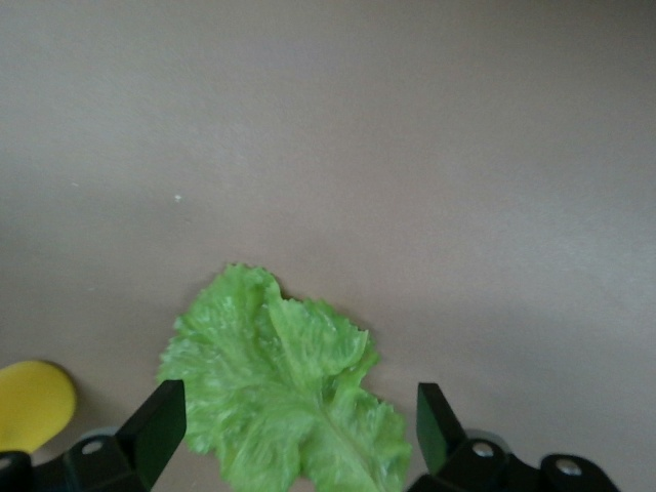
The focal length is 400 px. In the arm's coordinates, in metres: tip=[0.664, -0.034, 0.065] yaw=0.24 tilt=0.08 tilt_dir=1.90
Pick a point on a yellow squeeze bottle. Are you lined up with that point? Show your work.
Yellow squeeze bottle: at (37, 392)
Going straight down, the gripper lands at: (309, 358)
Offset right in the image ≈ -0.144 m
Offset up in the image ≈ -0.015 m
Image right, in the arm's axes = (cos(yaw), sin(yaw)) = (cos(0.24), sin(0.24)) = (0.971, 0.238)
Image up, in the arm's axes = (-sin(yaw), cos(yaw)) = (-0.238, 0.971)
Move = offset right · image right + offset up · image up = -0.144 · (0.971, 0.238) + (-0.015) · (-0.238, 0.971) = (-0.136, -0.049) m
New position = tip + move = (0.664, -0.034) + (-0.136, -0.049) = (0.528, -0.083) m
Distance to move = √((-0.136)² + (-0.049)²) = 0.145 m
Lined up (within 0.02 m)? 0.145 ≥ 0.02, so no
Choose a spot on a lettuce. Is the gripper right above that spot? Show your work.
Lettuce: at (272, 368)
Going straight down, the gripper lands at: (309, 358)
Offset right in the image ≈ -0.022 m
Offset up in the image ≈ -0.008 m
Image right, in the arm's axes = (cos(yaw), sin(yaw)) = (cos(0.24), sin(0.24)) = (0.971, 0.238)
Image up, in the arm's axes = (-sin(yaw), cos(yaw)) = (-0.238, 0.971)
Move = offset right · image right + offset up · image up = -0.022 · (0.971, 0.238) + (-0.008) · (-0.238, 0.971) = (-0.019, -0.013) m
New position = tip + move = (0.664, -0.034) + (-0.019, -0.013) = (0.645, -0.047) m
Distance to move = √((-0.019)² + (-0.013)²) = 0.023 m
Lined up (within 0.02 m)? 0.023 ≥ 0.02, so no
